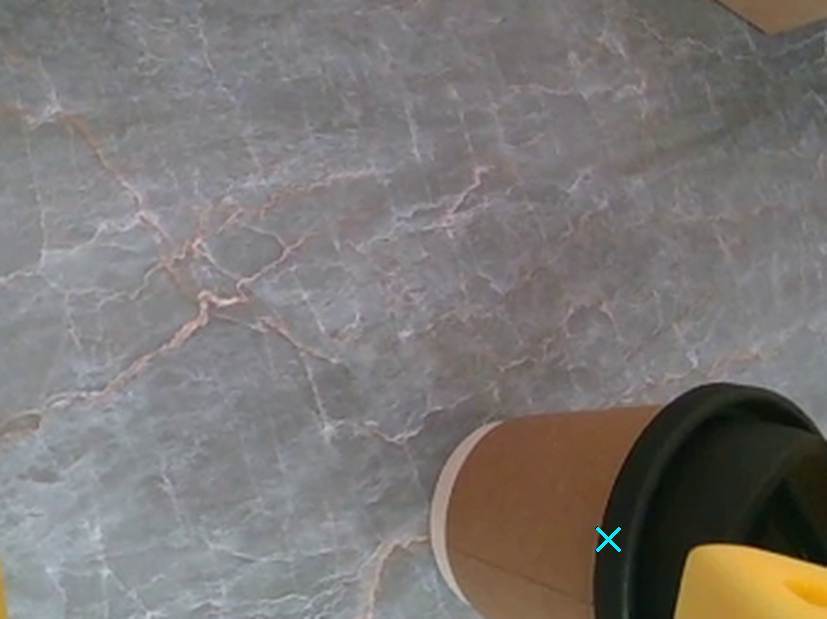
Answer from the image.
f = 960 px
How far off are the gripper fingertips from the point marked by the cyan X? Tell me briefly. 139 mm in a straight line.
